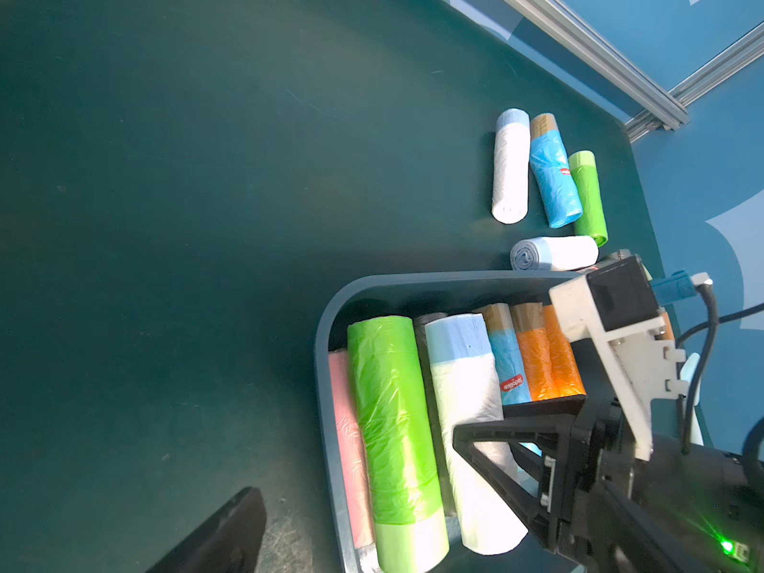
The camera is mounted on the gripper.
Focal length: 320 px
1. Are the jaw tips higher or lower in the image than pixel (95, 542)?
Higher.
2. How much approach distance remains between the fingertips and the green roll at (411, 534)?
~0.049 metres.
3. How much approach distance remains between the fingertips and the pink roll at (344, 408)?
~0.101 metres.
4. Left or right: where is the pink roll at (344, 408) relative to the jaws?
Left.
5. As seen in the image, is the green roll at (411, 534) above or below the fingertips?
Below.
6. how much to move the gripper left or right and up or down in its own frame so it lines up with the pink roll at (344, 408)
Left: 0.052 metres; down: 0.064 metres.
